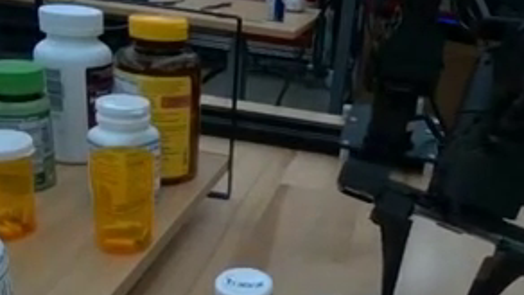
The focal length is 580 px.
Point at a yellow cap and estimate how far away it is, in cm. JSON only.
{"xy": [151, 27], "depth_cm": 45.8}
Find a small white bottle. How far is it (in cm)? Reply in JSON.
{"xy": [76, 56], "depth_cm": 48.4}
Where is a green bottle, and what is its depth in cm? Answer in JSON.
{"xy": [17, 105], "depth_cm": 43.4}
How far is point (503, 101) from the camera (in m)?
0.36
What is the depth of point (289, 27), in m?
2.07
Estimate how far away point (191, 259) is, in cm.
48.8
